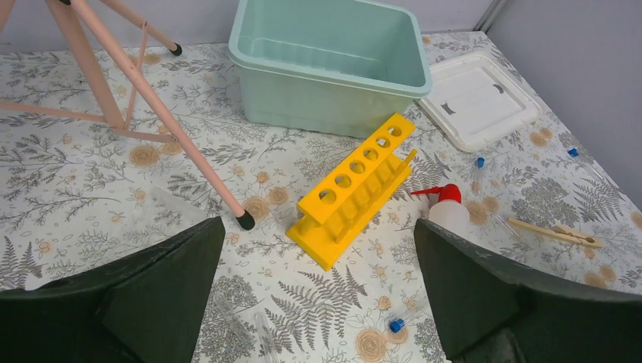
Would nudging the bottle at (449,215) a little to the right in the camera's view make the gap between the bottle at (449,215) and the gripper smaller or larger?
larger
If you read the photo like a line of English text, does the bottle at (449,215) come before or after the middle?
after
